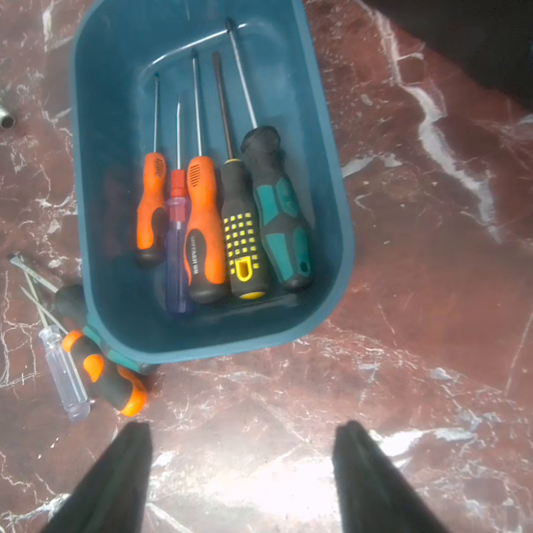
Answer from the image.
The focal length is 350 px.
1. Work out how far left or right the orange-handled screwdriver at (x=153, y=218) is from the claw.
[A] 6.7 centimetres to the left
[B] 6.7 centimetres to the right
[A] 6.7 centimetres to the left
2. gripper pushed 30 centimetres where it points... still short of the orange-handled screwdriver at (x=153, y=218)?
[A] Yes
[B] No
[B] No
